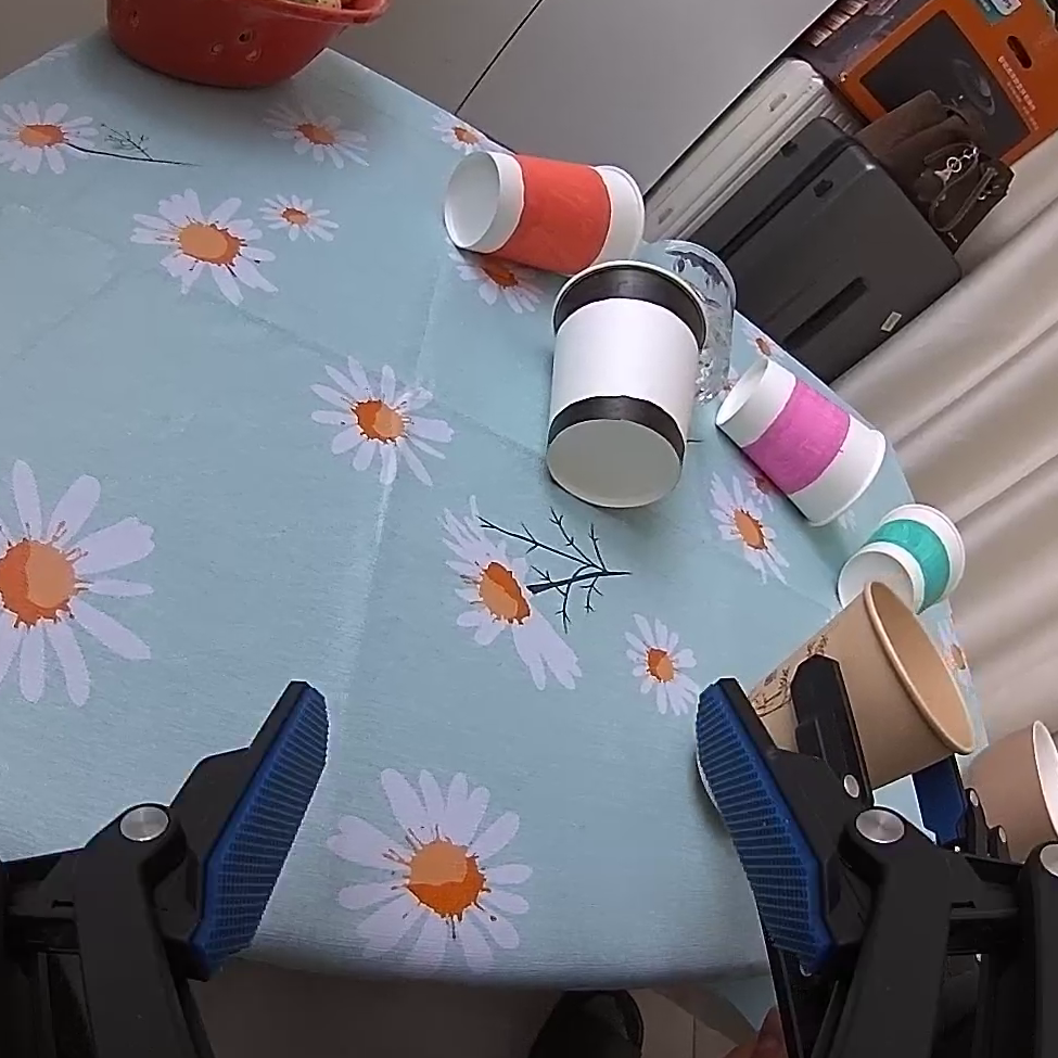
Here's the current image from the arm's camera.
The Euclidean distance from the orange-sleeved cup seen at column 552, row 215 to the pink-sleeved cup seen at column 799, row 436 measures 189 millimetres.
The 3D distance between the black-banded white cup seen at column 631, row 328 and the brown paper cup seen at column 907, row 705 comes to 180 millimetres.
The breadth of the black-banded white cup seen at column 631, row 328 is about 60 millimetres.
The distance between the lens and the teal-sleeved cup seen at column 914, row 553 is 364 millimetres.
